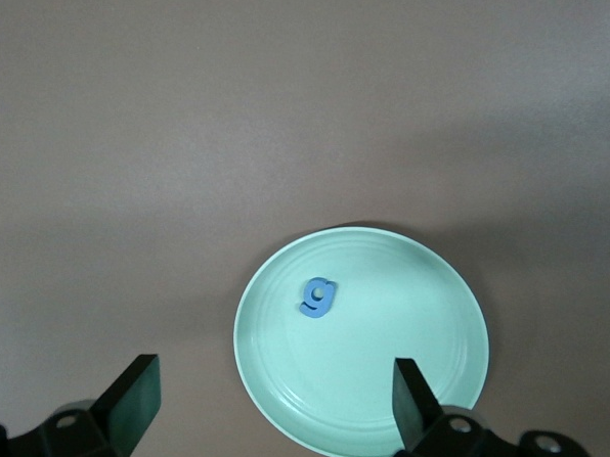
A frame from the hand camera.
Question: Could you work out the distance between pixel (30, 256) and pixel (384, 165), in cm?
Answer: Approximately 34.2 cm.

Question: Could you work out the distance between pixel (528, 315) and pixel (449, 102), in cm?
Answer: Approximately 17.9 cm.

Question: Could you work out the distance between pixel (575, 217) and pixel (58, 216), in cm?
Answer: Approximately 43.8 cm.

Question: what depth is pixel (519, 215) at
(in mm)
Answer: 304 mm from the camera.

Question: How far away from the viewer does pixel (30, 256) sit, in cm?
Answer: Depth: 37.7 cm.

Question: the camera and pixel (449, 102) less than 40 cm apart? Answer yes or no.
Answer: yes

